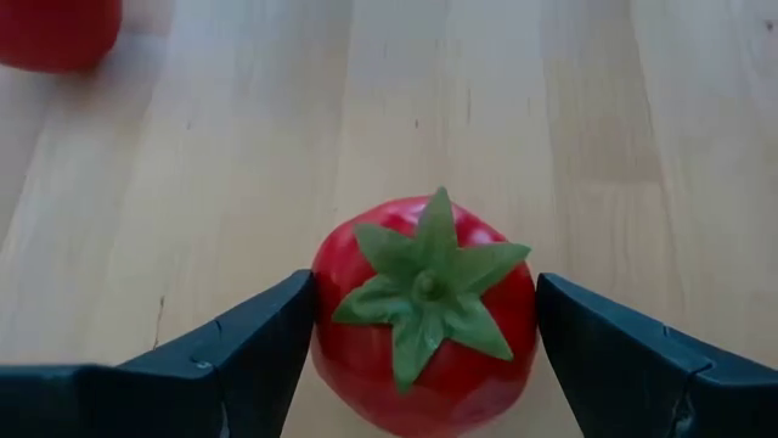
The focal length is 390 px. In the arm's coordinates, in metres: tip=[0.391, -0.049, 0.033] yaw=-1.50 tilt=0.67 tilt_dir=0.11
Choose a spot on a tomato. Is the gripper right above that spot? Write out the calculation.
Tomato: pixel (424, 319)
Going straight down, the gripper lands at: (428, 291)
Error right in the image ≈ -0.002 m
Error up in the image ≈ -0.009 m
Image right, in the arm's axes = (cos(yaw), sin(yaw)) = (cos(-1.50), sin(-1.50)) = (0.071, -0.997)
Image up, in the arm's axes = (-sin(yaw), cos(yaw)) = (0.997, 0.071)
Move = error right × image right + error up × image up = -0.002 × (0.071, -0.997) + (-0.009) × (0.997, 0.071) = (-0.009, 0.001) m
Target = tip + move = (0.391, -0.049) + (-0.009, 0.001) = (0.382, -0.048) m
Length of the move = √((-0.009)² + 0.001²) = 0.009 m
Lined up (within 0.02 m)? 0.009 < 0.02, so yes
